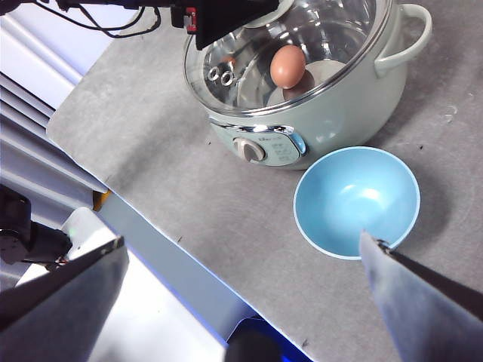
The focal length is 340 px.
Looking at the gripper, is the brown egg at (287, 67) off to its left or its right?
right
On which side, left or right, of the fingers is the lid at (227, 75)?
left
Quick one: depth of the brown egg at (287, 67) in m? Digits only.
0.418
my fingertips and the bowl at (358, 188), less than 0.5 meters apart?
Yes.
In the wrist cam view, is the brown egg at (287, 67) up or down from where the gripper points, and by how much in m?
up by 0.050
Tell me whether the lid is above or below the gripper axis in the wrist view, and how far. Give it in m.
up by 0.040
